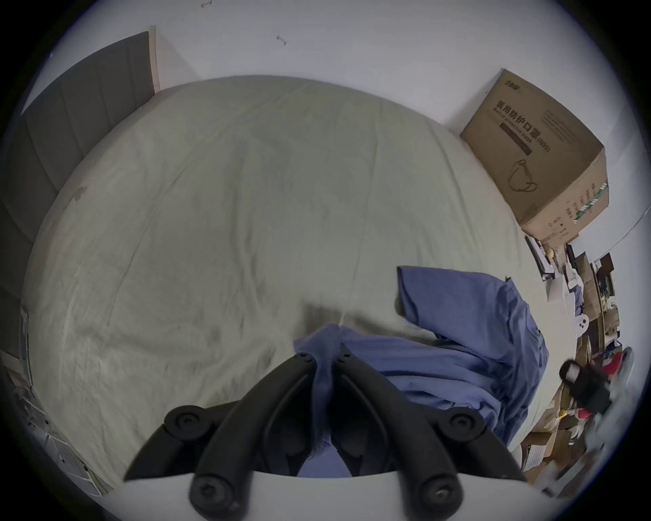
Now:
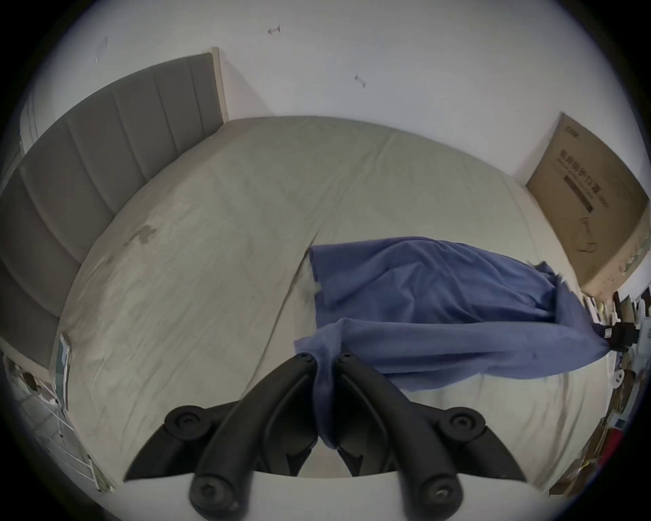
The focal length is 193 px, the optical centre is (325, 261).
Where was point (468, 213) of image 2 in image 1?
[362, 137]
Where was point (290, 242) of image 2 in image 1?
[175, 167]
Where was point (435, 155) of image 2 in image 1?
[347, 98]
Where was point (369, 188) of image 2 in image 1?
[257, 122]
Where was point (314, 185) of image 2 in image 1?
[208, 126]
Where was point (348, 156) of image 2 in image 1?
[249, 102]
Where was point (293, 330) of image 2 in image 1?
[161, 226]
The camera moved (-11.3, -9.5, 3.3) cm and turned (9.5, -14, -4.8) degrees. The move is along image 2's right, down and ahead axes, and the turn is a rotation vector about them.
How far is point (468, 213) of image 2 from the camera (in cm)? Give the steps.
Same point in image 1: (362, 137)
Lens distortion: too large to triangulate
Estimated depth ≈ 32.3 cm
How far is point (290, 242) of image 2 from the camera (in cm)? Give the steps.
Same point in image 1: (175, 167)
Lens distortion: too large to triangulate
Estimated depth ≈ 25.2 cm
